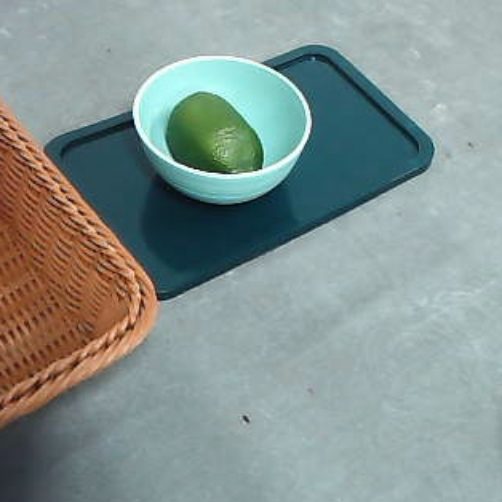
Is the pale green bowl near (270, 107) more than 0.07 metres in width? Yep.
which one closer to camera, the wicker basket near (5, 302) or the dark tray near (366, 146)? wicker basket
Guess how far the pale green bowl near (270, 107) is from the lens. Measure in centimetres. 52.8
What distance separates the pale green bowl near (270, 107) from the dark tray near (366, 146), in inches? 3.5
